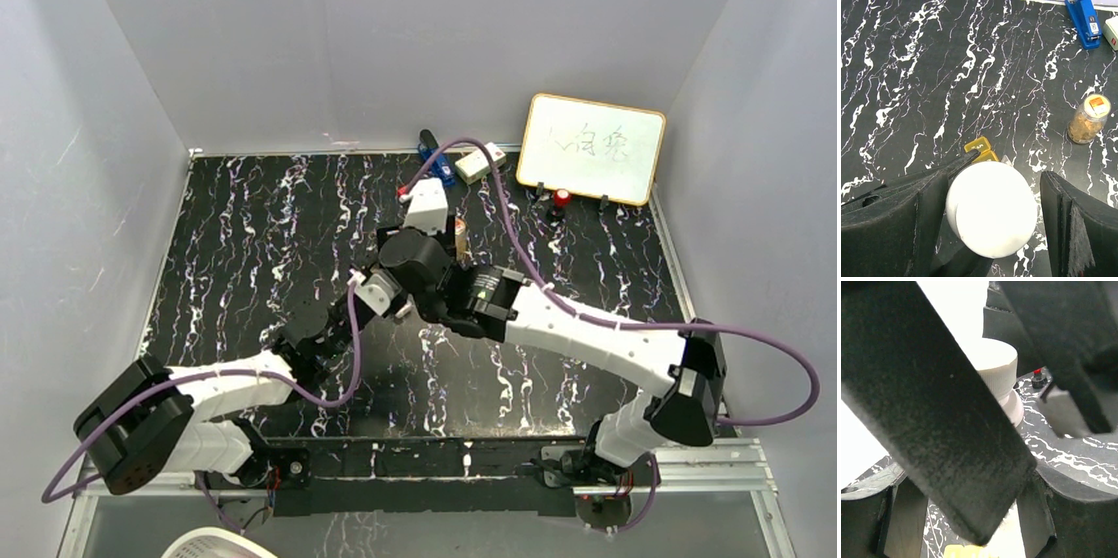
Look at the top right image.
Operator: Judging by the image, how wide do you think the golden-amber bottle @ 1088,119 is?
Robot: 4.9 centimetres
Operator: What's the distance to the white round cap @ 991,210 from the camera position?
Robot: 11.1 centimetres
